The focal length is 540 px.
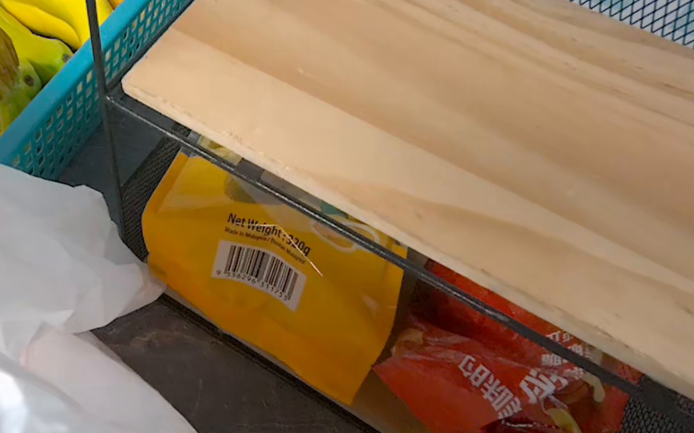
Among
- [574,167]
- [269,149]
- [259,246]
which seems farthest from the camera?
[259,246]

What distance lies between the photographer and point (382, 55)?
0.245 m

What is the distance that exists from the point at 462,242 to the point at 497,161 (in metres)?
0.039

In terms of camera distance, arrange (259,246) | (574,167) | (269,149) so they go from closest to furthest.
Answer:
(269,149), (574,167), (259,246)

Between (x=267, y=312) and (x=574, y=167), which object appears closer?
(x=574, y=167)

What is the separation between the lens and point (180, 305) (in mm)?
333

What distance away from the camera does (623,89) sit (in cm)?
26.4

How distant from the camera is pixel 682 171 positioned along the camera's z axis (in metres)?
0.245

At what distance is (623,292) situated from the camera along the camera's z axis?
0.208 meters

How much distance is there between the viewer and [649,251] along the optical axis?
0.220 metres

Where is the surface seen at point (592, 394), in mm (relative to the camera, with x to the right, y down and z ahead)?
(115, 84, 305)

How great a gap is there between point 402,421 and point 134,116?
0.685 feet

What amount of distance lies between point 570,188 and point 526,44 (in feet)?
0.235

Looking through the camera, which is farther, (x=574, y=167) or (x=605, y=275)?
(x=574, y=167)

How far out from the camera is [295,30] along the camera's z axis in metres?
0.242

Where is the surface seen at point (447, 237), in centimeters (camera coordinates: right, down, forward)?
(3.1, 0.7, 20.3)

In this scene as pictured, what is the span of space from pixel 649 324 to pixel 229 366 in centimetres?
21.0

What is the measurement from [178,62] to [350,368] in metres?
0.155

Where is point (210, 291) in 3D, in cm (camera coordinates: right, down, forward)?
(-7.2, 3.7, 27.2)

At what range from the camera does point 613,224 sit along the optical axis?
0.732 ft

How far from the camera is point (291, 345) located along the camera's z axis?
0.274 metres

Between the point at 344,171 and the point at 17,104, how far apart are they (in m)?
0.220

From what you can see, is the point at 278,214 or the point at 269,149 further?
the point at 278,214
